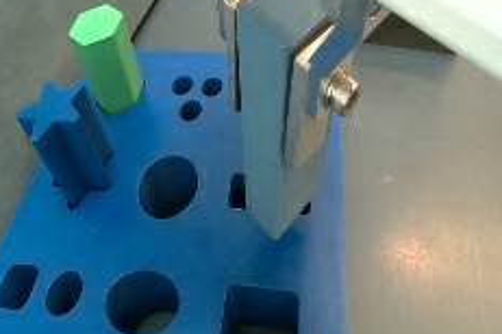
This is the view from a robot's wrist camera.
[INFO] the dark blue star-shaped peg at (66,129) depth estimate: 21 centimetres
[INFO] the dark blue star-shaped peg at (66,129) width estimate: 4 centimetres
